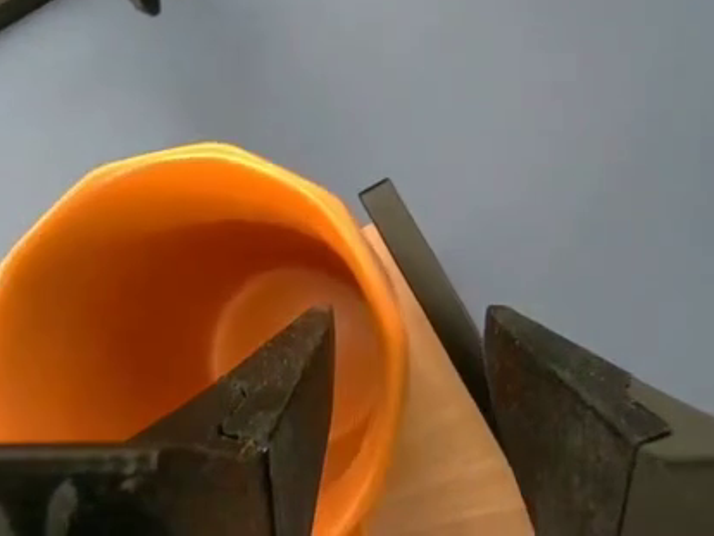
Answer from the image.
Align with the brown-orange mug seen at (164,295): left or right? Left.
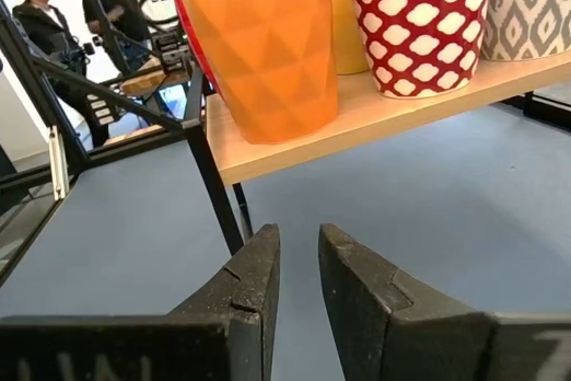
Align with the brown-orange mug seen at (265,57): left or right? Left.
